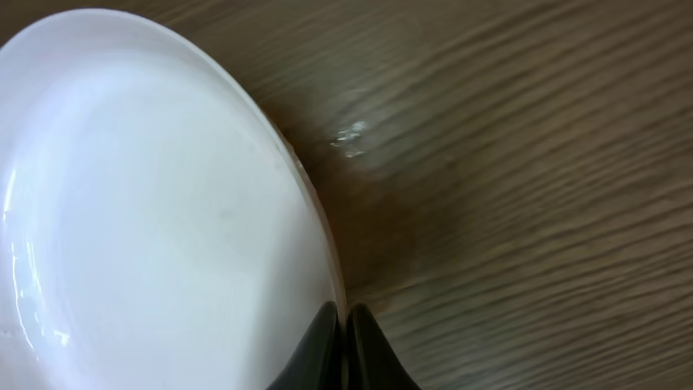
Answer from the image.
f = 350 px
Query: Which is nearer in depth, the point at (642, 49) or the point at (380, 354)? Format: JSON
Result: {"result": "point at (380, 354)"}
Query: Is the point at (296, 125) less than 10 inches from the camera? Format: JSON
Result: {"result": true}
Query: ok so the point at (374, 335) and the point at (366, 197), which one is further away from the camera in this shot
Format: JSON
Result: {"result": "point at (366, 197)"}
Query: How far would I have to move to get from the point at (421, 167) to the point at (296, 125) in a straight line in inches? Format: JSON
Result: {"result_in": 3.2}
